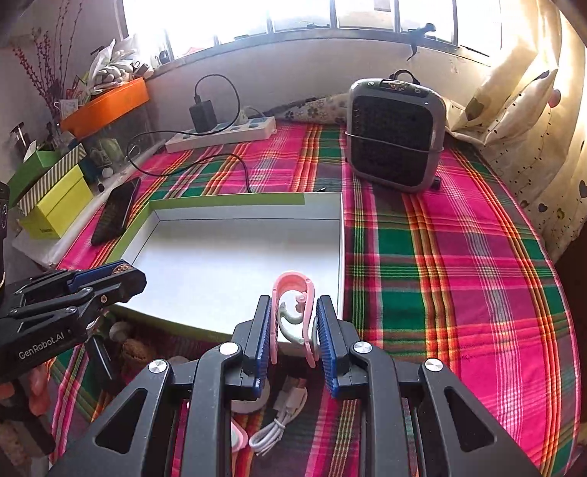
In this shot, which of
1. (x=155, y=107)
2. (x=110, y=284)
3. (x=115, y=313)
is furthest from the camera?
(x=155, y=107)

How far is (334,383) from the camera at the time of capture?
6.7 cm

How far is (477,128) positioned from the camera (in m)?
0.331

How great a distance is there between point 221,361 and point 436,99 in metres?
0.276

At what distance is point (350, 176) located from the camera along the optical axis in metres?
0.304

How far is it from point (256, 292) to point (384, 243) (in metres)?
0.130

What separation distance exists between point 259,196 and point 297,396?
0.184 meters

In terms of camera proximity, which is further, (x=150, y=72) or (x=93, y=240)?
(x=150, y=72)

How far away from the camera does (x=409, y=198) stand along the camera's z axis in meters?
0.263

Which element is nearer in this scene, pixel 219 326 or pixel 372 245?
pixel 219 326

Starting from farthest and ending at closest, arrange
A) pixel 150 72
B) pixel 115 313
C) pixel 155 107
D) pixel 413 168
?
pixel 155 107
pixel 150 72
pixel 413 168
pixel 115 313

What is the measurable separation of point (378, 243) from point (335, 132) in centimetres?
29.2

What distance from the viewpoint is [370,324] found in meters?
0.166

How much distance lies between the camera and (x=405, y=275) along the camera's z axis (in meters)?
0.191

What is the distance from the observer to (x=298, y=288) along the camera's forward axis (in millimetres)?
129

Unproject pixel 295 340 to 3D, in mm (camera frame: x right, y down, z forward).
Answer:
(1, 51, 111)

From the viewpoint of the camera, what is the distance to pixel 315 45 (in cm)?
37.9

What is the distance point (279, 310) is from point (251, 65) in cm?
54.1

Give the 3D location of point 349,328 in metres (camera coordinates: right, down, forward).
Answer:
(0.023, 0.037, 0.092)

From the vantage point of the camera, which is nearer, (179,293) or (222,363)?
(222,363)

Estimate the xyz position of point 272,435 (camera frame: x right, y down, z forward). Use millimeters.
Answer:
(-13, 124, 111)

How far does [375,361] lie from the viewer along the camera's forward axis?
0.228ft

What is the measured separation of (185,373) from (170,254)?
20.4 centimetres
